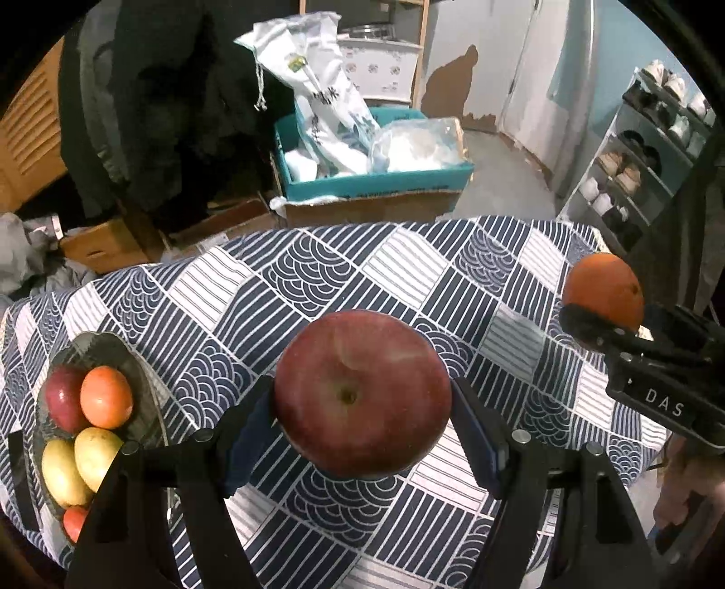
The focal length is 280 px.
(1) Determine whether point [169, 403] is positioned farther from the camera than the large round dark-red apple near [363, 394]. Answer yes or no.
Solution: yes
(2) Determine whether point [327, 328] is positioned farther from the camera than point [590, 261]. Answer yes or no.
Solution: no
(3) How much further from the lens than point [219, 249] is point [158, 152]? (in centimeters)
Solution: 6.8
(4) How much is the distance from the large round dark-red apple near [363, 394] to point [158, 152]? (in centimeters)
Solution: 52.9
